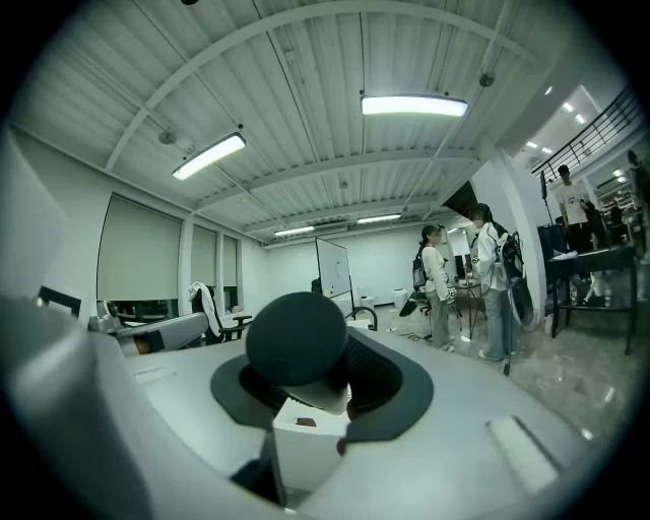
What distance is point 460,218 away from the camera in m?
4.390

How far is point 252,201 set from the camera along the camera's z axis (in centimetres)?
309.9

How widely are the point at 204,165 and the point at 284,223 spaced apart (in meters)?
2.645

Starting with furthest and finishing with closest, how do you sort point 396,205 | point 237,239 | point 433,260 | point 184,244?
point 237,239 → point 396,205 → point 184,244 → point 433,260

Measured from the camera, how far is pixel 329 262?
2417 millimetres

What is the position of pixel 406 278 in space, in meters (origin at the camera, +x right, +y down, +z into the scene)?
(2.600, 0.802, 4.670)

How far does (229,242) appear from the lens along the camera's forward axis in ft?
13.268

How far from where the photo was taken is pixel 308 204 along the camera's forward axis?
3585 millimetres

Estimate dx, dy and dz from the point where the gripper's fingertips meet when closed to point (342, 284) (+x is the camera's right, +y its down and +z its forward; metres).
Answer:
(0.289, 0.498, 2.619)

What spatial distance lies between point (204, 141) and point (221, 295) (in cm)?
326.9

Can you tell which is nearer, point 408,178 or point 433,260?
point 433,260

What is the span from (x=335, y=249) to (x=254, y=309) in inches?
135.42

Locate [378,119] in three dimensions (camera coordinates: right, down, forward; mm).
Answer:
(647, -1707, 1522)

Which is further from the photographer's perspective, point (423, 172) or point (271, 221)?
point (271, 221)

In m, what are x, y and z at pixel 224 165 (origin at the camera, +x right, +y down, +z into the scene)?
(-1.576, -1.379, 1.925)

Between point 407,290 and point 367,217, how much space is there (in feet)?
9.052

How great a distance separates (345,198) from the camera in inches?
137.54

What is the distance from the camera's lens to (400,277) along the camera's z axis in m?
4.701

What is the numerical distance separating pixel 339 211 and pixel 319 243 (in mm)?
1904

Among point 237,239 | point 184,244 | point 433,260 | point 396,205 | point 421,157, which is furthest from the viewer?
point 237,239

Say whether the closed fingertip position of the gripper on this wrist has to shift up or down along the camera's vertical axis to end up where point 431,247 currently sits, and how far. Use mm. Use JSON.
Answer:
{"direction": "up", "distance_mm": 135}

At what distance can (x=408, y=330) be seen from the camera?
2.451 metres

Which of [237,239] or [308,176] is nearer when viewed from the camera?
[308,176]

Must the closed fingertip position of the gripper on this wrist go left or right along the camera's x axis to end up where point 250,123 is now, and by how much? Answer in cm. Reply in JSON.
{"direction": "left", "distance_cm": 90.3}

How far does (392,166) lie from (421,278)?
205.9 centimetres

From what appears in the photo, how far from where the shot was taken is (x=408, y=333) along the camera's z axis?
7.610 ft

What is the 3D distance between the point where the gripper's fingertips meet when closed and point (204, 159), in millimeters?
2234
